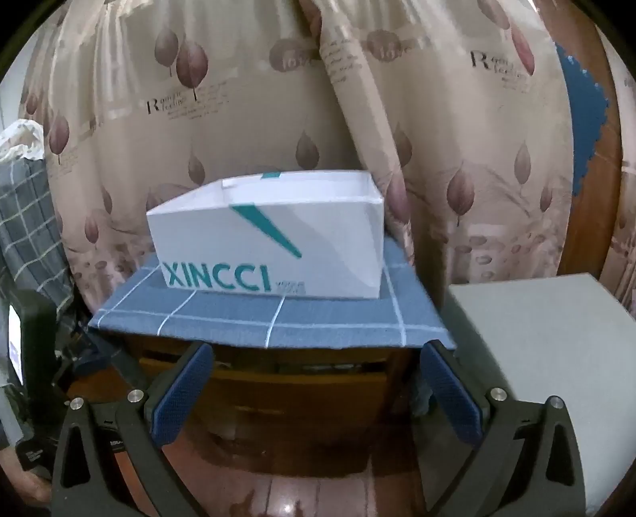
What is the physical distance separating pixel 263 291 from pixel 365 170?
268 mm

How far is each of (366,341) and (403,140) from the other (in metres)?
0.41

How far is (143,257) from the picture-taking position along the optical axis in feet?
1.90

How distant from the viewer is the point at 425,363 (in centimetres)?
9.6

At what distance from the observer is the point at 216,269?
281mm

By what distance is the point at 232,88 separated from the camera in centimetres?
42.9

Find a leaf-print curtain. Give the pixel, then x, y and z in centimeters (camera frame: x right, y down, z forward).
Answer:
(238, 118), at (-17.7, -31.7, 47.4)

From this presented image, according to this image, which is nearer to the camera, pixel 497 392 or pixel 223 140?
pixel 497 392

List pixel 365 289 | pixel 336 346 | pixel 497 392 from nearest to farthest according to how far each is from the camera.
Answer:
pixel 497 392 → pixel 336 346 → pixel 365 289

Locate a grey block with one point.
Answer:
[551,359]

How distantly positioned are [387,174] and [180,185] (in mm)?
524

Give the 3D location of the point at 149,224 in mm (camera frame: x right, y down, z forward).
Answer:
(-220, -47, 267)

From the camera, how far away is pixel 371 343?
207 mm

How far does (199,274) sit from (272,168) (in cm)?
34.8

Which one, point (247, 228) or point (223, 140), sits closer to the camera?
point (247, 228)

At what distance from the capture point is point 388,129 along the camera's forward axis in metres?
0.35

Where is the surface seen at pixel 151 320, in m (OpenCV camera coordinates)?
(-0.196, 0.070, 0.235)

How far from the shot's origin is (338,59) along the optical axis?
0.29 metres

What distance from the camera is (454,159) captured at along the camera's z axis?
1.257ft
